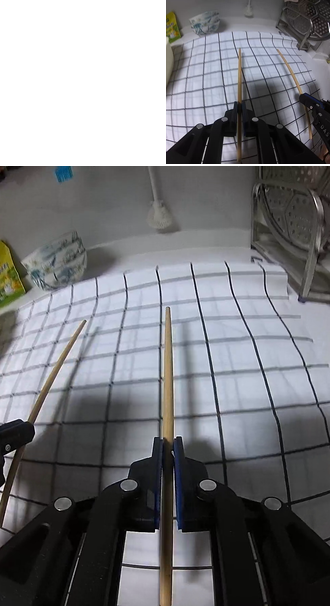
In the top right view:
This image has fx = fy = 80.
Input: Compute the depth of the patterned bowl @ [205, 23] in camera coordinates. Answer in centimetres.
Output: 18.0
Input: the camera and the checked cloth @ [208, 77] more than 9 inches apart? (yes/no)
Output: no
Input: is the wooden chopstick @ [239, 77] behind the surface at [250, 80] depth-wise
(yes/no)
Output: no
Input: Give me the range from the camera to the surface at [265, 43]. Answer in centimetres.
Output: 25.5
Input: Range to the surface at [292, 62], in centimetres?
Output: 23.5
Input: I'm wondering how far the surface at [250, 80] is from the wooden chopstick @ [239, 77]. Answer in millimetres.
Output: 34
